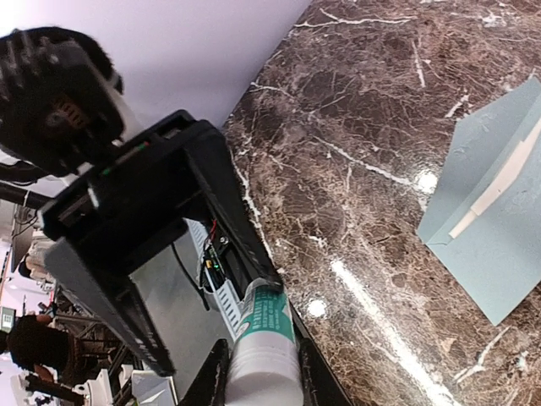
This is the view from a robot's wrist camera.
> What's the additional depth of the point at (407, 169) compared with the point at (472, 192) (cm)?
6.2 cm.
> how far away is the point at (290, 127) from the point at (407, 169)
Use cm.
22.0 cm.
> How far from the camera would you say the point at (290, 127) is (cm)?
46.2 cm.
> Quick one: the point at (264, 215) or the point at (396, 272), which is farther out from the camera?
The point at (264, 215).
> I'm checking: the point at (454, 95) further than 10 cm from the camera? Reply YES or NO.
YES.
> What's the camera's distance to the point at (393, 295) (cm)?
27.1 cm.
